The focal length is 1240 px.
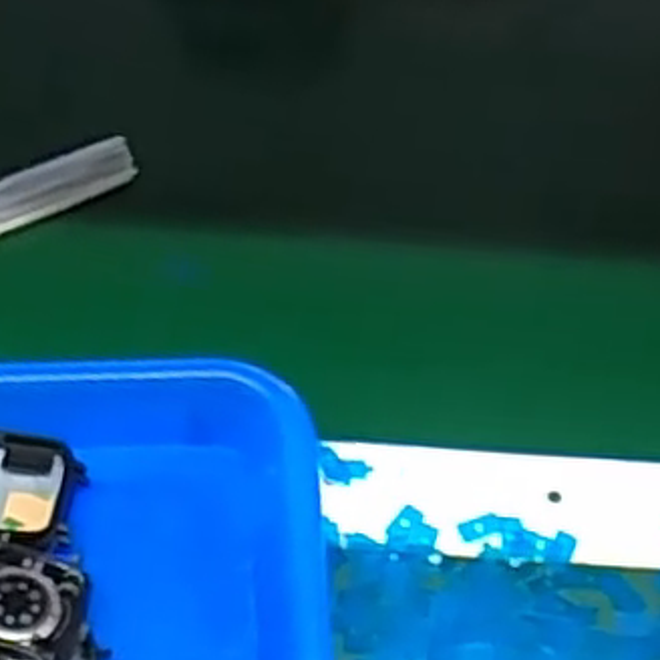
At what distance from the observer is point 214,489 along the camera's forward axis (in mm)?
404

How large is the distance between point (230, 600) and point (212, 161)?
0.799 metres

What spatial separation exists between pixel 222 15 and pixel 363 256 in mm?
581

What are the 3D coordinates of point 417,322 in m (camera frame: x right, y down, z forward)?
(0.041, -0.003, 0.580)

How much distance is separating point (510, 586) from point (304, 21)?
0.788m

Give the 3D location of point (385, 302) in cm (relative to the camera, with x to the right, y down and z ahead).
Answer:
(2.6, -1.2, 57.9)

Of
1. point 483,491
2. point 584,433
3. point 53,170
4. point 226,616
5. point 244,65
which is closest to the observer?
point 226,616

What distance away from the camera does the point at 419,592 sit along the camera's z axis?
0.396 metres

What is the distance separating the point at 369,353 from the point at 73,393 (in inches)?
7.77

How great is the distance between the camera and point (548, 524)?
16.33 inches

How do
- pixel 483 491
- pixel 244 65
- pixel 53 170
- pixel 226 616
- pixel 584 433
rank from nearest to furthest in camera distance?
pixel 226 616 < pixel 483 491 < pixel 53 170 < pixel 584 433 < pixel 244 65

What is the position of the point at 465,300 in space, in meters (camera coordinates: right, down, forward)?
(0.063, -0.013, 0.576)

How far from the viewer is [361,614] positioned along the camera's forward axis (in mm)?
389

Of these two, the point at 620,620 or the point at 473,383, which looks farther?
the point at 473,383

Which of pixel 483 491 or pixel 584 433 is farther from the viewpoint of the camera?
pixel 584 433

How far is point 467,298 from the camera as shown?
22.65 inches

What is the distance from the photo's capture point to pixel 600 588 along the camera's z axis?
1.322 feet

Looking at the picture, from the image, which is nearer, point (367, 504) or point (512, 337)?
point (367, 504)

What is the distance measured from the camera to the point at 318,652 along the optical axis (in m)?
0.354

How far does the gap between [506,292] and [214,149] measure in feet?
2.012

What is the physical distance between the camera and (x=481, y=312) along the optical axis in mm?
576

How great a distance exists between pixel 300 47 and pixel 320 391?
1.951 ft

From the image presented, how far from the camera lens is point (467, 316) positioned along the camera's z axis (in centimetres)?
57.7
